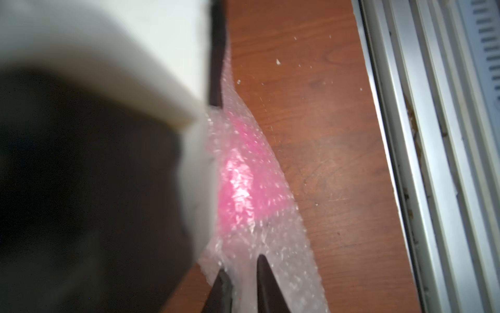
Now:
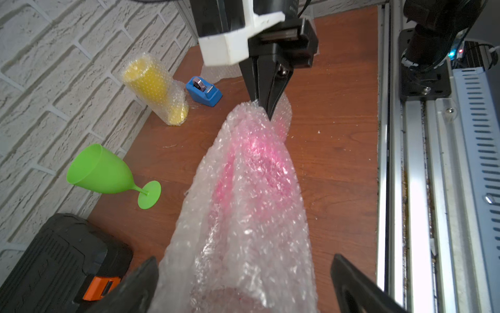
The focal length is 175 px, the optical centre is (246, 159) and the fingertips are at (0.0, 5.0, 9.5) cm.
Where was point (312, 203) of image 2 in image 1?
[304, 184]
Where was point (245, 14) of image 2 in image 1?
out of view
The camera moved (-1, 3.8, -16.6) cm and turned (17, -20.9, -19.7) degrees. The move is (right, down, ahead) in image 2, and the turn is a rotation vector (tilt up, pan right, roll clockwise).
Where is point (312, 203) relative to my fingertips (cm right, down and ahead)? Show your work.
Same point in image 1: (304, 184)
Lens distortion: small
Corrected for the turn = (304, 184) rotated by (-17, 20.9, 19.7) degrees = (373, 293)
Disparity in y = 293 − 203 = 90 px
Pixels from centre = 293 − 159 = 134 px
Depth = (focal length × move down − pixels from centre × move ahead) / disparity = (175 × 3.8 − 134 × (-16.6)) / 90 = (665 − (-2224.4)) / 90 = 2889.4 / 90 = 32.1 cm
Right of the camera ≈ 12.0 cm
Down from the camera ≈ 7.5 cm
From the fingertips = (right, down, depth) − fingertips = (12.0, 7.5, 32.1) − (0.0, 5.0, 9.5) = (12.0, 2.5, 22.6) cm
Between the fingers? no
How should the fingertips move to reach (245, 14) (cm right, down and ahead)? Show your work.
Same point in image 1: out of view, so can't triangulate
Depth ≈ 13.9 cm
Right of the camera ≈ -0.1 cm
Down from the camera ≈ -10.8 cm
From the fingertips = (right, down, depth) − fingertips = (-0.1, -10.8, 13.9) − (0.0, 5.0, 9.5) = (-0.1, -15.8, 4.4) cm
Between the fingers? no
